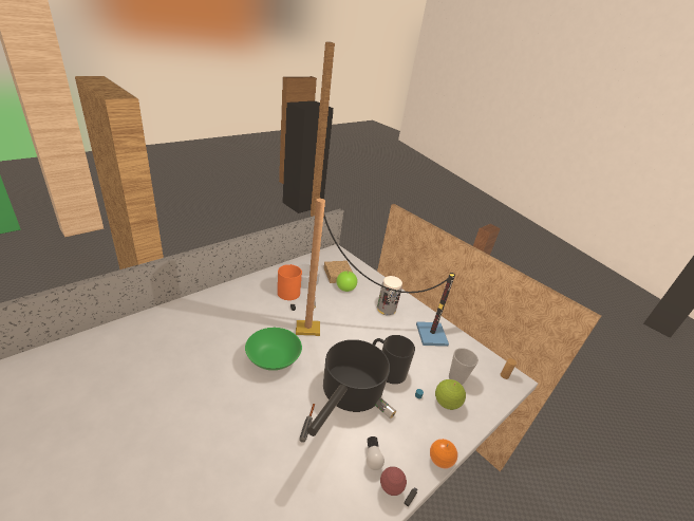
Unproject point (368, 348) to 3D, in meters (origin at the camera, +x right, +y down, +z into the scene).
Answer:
(0.061, 0.249, 1.116)

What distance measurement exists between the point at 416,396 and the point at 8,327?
106.4 cm

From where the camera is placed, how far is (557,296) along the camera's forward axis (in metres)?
1.427

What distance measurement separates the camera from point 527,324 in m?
1.542

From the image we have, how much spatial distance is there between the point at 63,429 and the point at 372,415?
71.7cm

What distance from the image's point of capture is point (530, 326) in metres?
1.534

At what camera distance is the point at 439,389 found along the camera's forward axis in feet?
3.452

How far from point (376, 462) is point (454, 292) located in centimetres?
101.7

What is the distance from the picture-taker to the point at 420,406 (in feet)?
3.497

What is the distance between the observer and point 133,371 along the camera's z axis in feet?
3.409

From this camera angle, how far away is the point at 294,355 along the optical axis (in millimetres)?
1135

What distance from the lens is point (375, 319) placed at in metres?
1.341

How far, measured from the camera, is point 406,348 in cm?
114.2

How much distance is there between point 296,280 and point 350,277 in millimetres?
197

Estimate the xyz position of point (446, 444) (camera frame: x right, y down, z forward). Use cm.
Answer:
(23.1, 42.6, 91.3)

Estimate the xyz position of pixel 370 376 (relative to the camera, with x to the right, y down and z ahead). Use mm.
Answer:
(68, 332, 1124)

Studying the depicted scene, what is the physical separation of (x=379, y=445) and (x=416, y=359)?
12.69 inches

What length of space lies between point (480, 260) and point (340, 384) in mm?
896
